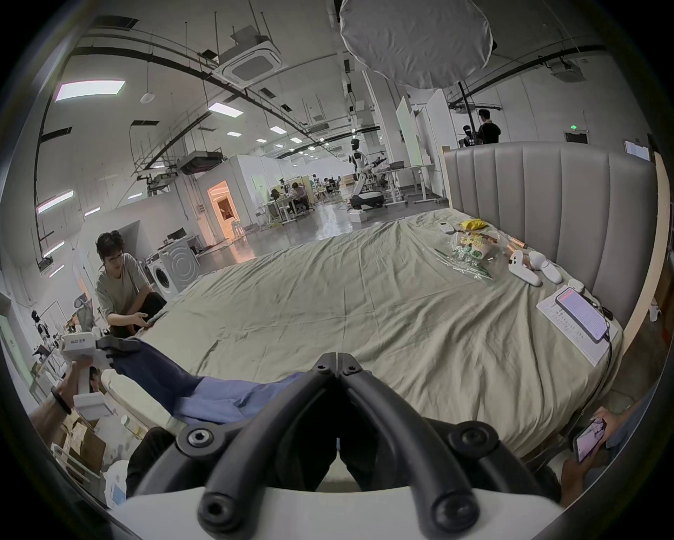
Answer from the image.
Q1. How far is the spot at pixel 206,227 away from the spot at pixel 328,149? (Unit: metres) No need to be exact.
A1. 5.6 m.

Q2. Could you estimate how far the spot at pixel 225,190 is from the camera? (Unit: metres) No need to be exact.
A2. 6.5 m.

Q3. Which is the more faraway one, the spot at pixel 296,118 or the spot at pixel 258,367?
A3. The spot at pixel 296,118.

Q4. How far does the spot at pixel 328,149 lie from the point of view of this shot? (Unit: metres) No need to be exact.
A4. 6.6 m.

